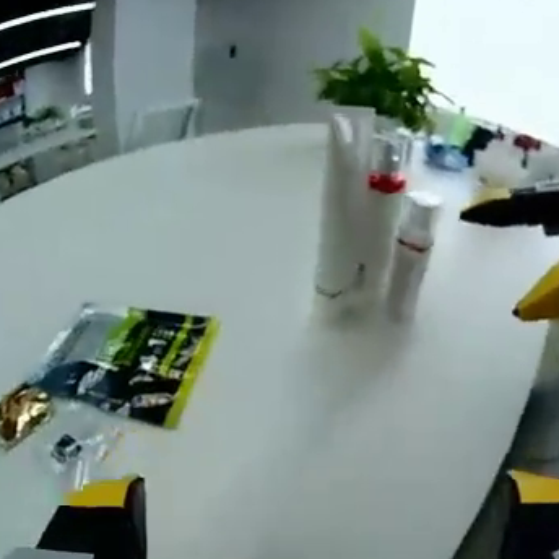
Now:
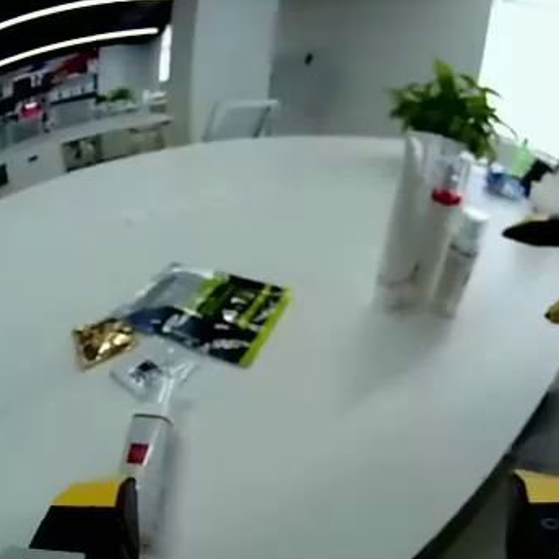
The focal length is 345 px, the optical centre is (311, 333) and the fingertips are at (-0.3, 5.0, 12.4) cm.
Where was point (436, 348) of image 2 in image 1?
[394, 362]
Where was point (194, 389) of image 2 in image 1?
[120, 463]
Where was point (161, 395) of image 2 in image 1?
[80, 484]
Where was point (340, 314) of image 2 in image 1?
[278, 337]
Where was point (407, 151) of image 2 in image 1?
[329, 133]
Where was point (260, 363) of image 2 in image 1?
[190, 417]
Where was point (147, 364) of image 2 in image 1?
[65, 440]
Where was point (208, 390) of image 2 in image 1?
[137, 461]
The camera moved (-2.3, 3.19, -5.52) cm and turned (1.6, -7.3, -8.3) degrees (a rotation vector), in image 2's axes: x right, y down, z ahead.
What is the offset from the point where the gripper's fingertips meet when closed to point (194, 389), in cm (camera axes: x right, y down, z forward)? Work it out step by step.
In image 1: (120, 463)
Lens distortion: too large to triangulate
Depth ≈ 26.3 cm
Right of the camera ≈ -9.4 cm
Down from the camera ≈ 4.5 cm
Offset = (right, down, depth) - fingertips = (-9.4, 4.5, 26.3) - (-0.3, 5.0, 12.4) = (-9.1, -0.5, 13.9) cm
Would closing now pinch that exact spot? no
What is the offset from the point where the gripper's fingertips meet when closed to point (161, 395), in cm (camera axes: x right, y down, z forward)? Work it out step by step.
In image 1: (80, 484)
Lens distortion: too large to triangulate
Depth ≈ 23.3 cm
Right of the camera ≈ -11.0 cm
Down from the camera ≈ 4.6 cm
Offset = (right, down, depth) - fingertips = (-11.0, 4.6, 23.3) - (-0.3, 5.0, 12.4) = (-10.7, -0.4, 10.9) cm
Would closing now pinch that exact spot? no
